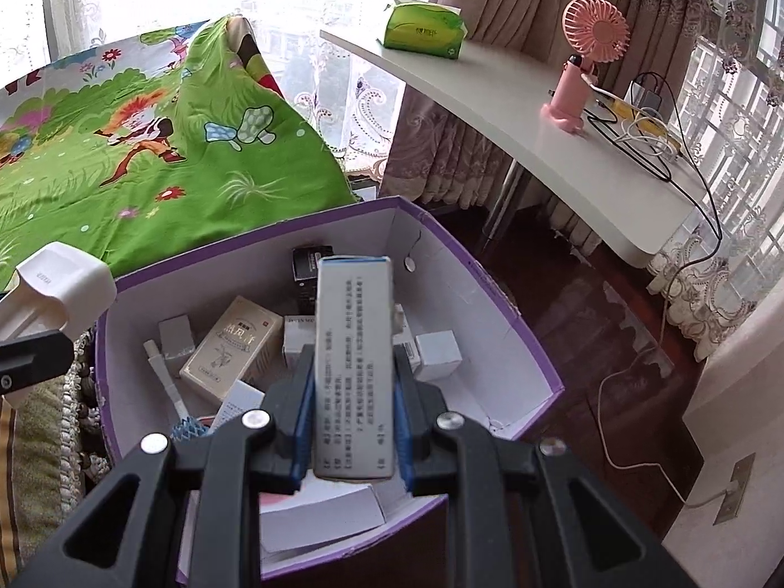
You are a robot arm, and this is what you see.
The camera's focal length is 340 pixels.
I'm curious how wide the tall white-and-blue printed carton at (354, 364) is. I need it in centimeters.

2.4 centimeters

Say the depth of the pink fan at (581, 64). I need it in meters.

0.295 meters

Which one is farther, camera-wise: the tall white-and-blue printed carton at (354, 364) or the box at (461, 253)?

The box

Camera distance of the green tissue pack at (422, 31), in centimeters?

45.0 centimeters

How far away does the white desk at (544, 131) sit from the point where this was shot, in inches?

12.8 inches

